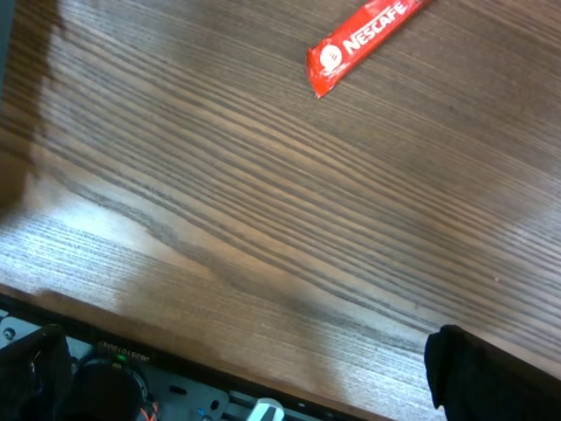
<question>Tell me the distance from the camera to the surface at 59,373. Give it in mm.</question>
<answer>90mm</answer>
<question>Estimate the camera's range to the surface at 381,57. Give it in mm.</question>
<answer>284mm</answer>
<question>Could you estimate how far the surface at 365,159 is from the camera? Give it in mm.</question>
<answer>304mm</answer>
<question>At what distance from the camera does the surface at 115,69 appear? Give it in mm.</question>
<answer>273mm</answer>
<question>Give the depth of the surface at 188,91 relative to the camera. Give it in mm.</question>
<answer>281mm</answer>
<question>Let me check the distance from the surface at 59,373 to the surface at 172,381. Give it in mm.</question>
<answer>245mm</answer>
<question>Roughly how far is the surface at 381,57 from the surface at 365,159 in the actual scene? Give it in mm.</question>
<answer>75mm</answer>
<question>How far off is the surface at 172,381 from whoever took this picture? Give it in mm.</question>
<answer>310mm</answer>
